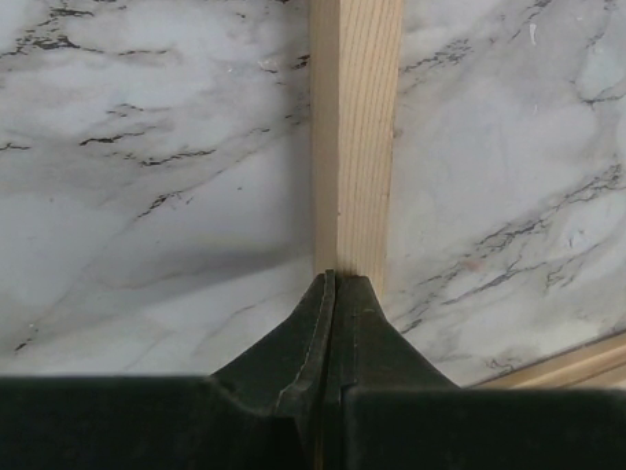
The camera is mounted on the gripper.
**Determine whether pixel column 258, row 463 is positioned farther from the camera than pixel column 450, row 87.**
No

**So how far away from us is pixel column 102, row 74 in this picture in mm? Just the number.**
120

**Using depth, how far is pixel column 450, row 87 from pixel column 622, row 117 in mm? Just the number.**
77

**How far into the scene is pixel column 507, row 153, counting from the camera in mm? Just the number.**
171

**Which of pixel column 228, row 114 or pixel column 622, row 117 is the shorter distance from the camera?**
pixel column 228, row 114

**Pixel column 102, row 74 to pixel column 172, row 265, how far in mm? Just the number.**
54

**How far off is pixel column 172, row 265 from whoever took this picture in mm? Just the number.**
152

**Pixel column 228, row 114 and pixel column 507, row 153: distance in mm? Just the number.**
93

